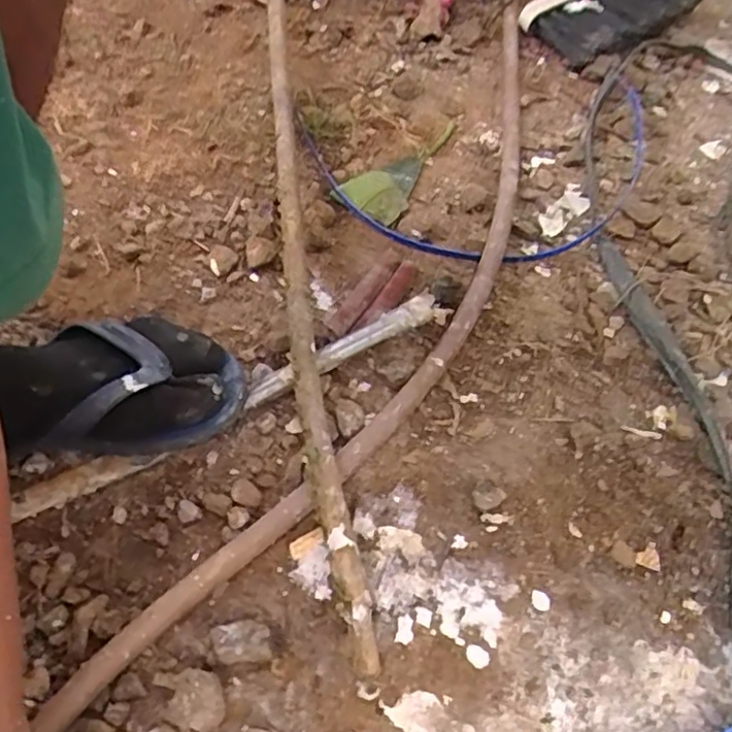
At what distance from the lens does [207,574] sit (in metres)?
0.417

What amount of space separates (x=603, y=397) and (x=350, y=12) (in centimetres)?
61.1

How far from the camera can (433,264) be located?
0.594 m

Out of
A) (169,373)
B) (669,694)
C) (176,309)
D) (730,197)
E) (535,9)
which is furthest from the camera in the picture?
(535,9)

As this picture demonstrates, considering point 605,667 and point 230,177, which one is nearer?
point 605,667

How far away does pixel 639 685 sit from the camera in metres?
0.399

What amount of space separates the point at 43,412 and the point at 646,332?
46.4cm

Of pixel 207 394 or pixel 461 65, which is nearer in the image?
pixel 207 394

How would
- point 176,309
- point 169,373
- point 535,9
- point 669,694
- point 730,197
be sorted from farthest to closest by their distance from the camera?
point 535,9 → point 730,197 → point 176,309 → point 169,373 → point 669,694

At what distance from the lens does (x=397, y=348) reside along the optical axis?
551mm

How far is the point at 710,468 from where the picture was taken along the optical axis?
18.72 inches

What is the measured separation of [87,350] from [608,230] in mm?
465

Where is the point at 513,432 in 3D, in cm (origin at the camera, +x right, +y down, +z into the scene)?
(11.3, 5.1, 50.0)

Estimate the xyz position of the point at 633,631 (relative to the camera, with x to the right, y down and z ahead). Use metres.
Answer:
(0.170, 0.168, 0.416)

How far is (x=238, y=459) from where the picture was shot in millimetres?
490

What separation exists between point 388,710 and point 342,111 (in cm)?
56.6

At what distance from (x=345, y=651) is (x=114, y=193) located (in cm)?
47.3

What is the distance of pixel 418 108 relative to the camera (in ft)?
2.373

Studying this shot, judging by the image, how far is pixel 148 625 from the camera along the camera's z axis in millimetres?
400

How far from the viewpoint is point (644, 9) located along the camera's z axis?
714 mm

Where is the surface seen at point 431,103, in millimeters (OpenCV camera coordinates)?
(72, -290, 725)

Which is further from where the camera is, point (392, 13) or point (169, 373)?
point (392, 13)

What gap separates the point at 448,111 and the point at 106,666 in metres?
0.612
